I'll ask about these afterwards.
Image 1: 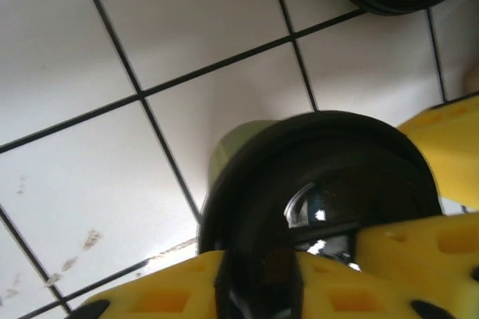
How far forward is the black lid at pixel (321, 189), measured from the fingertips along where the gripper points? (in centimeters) 1.1cm from the fingertips.
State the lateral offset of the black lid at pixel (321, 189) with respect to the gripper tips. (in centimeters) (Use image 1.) Maybe 1.8cm to the right.
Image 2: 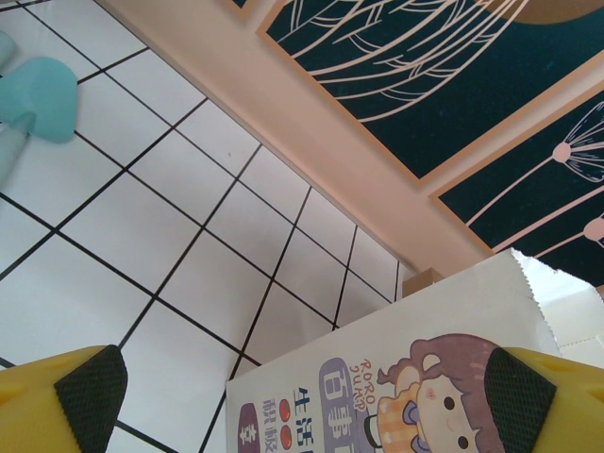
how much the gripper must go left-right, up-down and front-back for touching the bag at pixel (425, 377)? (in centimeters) Move the gripper 6.0cm to the right, 7.6cm down and 6.4cm forward.
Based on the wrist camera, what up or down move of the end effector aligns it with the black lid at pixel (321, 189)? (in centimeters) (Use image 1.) Shift 2.0cm up to line up.
